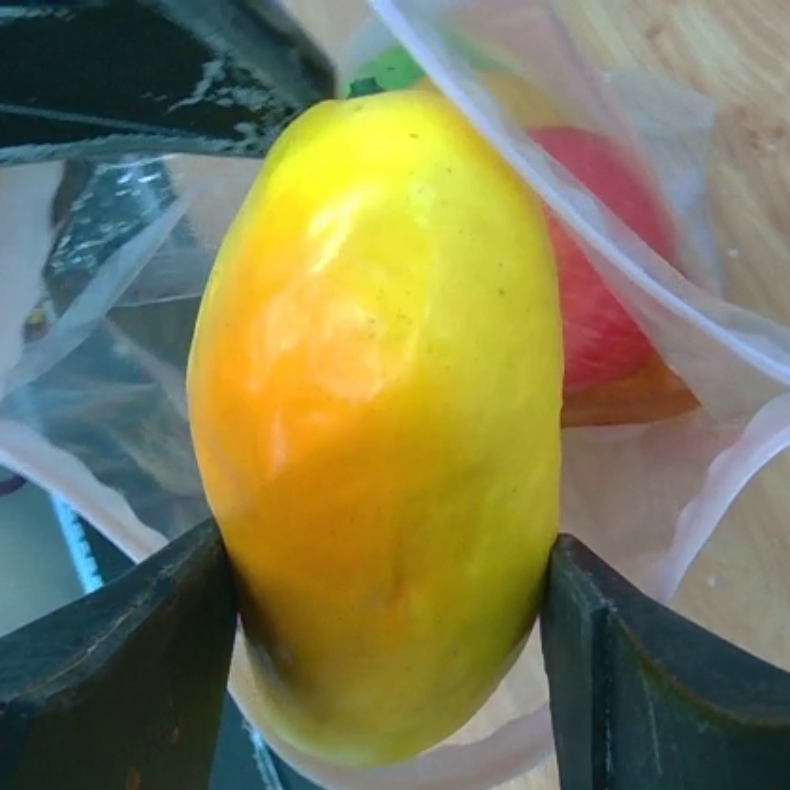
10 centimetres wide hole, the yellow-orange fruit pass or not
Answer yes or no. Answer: Yes
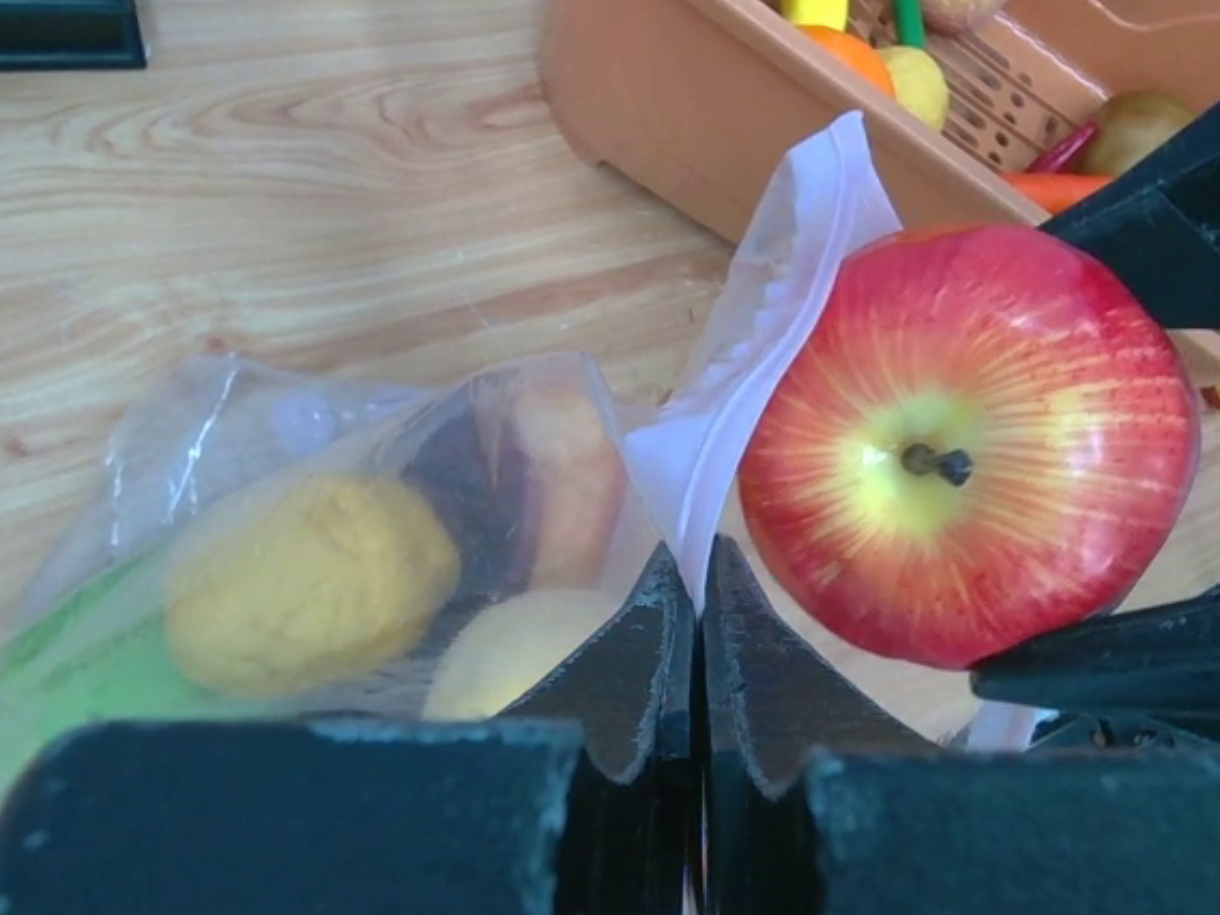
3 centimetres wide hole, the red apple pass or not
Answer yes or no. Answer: No
